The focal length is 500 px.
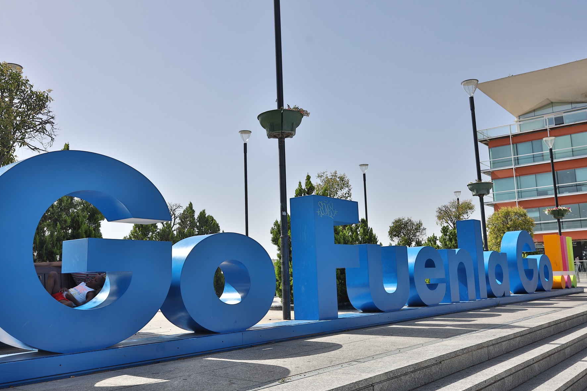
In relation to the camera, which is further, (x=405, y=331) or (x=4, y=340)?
(x=405, y=331)

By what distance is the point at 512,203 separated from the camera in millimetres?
47308

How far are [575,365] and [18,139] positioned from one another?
1181 centimetres

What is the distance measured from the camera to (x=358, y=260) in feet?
30.3

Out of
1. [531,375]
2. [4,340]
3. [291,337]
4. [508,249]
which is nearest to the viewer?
[4,340]

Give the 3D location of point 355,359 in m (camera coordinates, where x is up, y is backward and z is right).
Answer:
(-1.81, -5.53, 0.69)

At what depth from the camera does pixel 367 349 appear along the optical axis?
6.29 meters

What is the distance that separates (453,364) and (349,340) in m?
2.00

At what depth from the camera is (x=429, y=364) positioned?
512cm

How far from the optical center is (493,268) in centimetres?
1340

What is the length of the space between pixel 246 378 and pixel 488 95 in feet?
186

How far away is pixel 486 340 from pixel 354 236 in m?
12.9

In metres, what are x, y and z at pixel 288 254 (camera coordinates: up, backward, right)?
(-1.10, -9.34, -0.09)

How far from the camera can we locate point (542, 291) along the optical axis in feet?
52.7

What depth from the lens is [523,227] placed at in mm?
35725

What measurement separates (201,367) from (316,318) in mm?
3327

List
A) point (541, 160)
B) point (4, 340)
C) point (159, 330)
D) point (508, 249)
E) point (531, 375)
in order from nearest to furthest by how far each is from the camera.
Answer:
1. point (4, 340)
2. point (531, 375)
3. point (159, 330)
4. point (508, 249)
5. point (541, 160)

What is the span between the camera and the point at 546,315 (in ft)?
31.2

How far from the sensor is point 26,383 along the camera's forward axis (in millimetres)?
4824

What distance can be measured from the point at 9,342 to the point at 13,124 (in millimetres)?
7701

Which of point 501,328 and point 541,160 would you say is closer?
point 501,328

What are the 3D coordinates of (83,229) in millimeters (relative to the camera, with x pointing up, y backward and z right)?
(-974, -14322, -6006)

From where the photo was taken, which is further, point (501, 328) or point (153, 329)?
point (153, 329)
